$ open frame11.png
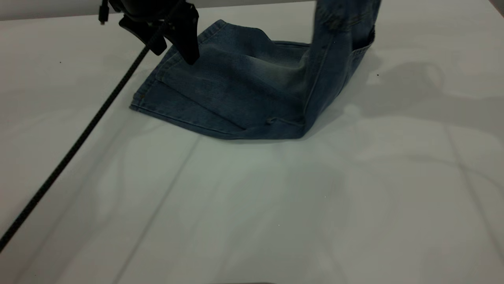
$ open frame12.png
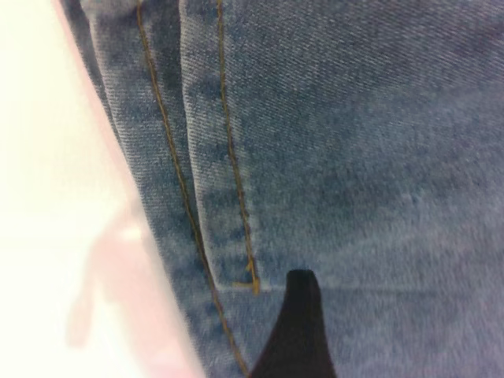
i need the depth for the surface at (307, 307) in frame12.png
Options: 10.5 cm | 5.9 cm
10.5 cm

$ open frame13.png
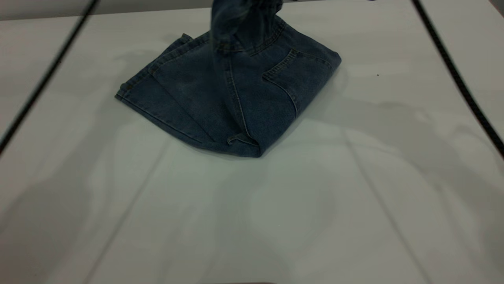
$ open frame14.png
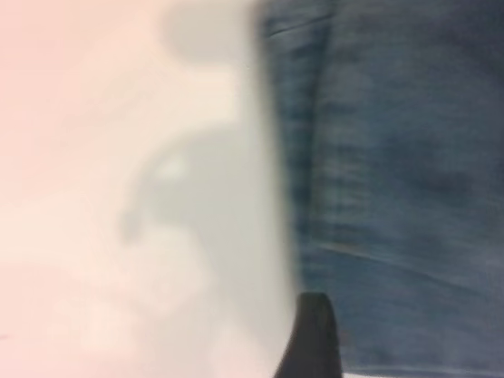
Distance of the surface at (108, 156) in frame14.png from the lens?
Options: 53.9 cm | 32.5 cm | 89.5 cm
32.5 cm

